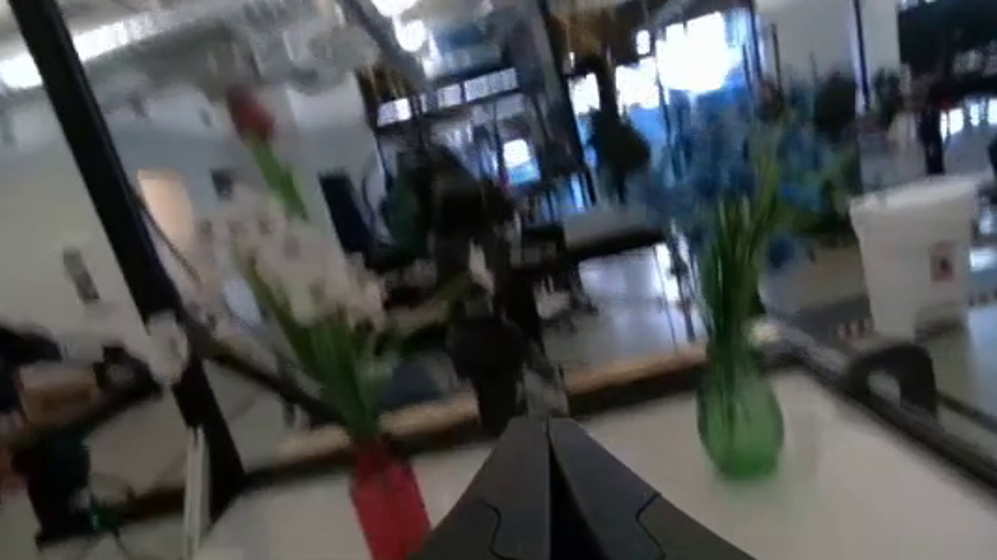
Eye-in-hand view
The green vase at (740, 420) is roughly 7 cm across.
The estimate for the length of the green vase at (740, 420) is 13 cm.
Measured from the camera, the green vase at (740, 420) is 52 cm away.
